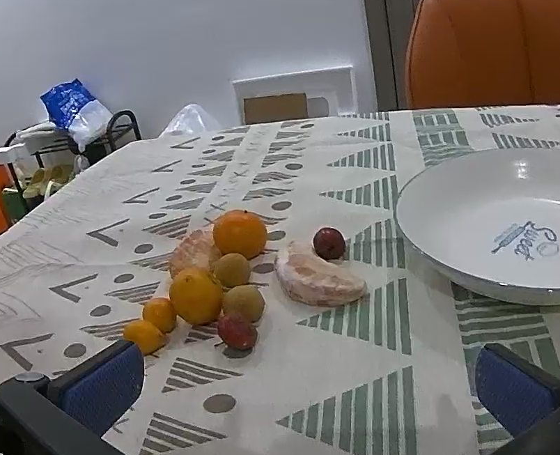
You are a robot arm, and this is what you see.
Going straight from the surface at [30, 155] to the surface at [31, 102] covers 0.3 metres.
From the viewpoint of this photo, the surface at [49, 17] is 2.0 metres away.
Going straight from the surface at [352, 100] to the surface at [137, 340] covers 1.6 metres.
